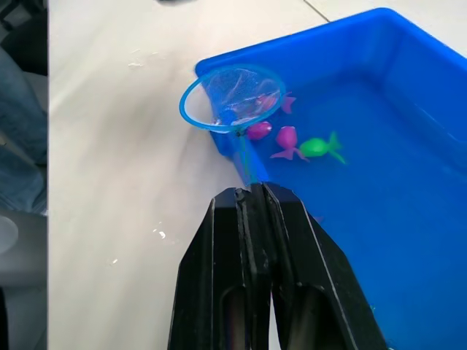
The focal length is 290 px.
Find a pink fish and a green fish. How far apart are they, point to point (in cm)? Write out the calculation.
Pink fish: at (286, 138), depth ~ 23.6 cm
Green fish: at (315, 147), depth ~ 23.8 cm
Gap in the image plane ~ 2.6 cm
Depth gap = 23.8 - 23.6 = 0.2 cm
Total distance = sqrt(gap in the image plane**2 + depth gap**2) = sqrt(2.6**2 + 0.2**2) = 2.6 cm
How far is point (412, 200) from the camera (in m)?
0.224
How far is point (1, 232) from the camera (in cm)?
34.4
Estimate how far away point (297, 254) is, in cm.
6.1
